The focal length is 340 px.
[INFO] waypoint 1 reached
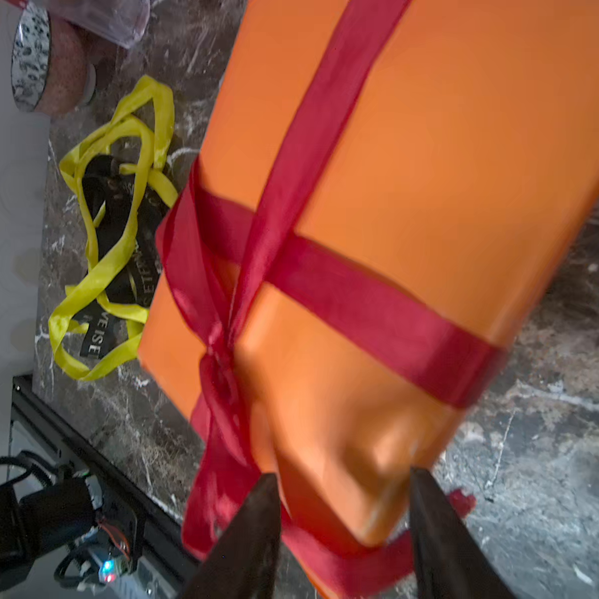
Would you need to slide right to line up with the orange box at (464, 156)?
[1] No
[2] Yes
2
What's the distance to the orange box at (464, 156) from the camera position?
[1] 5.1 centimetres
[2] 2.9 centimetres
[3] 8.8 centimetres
3
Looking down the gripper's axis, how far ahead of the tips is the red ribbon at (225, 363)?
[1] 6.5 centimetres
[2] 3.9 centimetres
2
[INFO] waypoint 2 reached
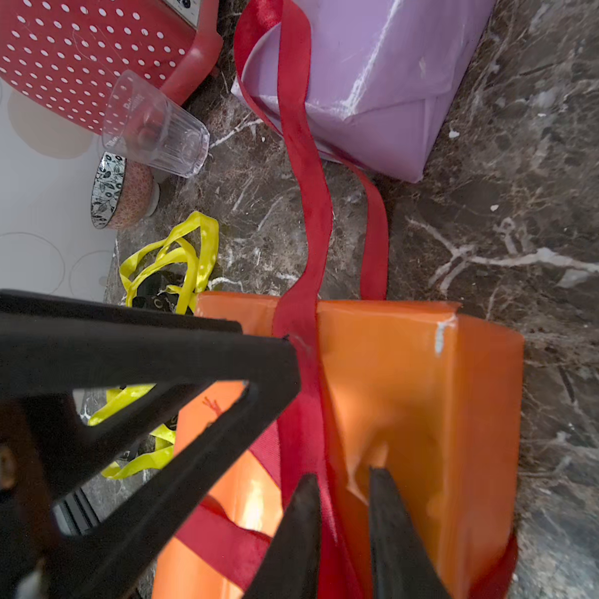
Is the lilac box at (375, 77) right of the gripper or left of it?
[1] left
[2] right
2
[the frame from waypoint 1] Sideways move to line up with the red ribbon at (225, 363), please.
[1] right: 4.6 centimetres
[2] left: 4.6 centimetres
2
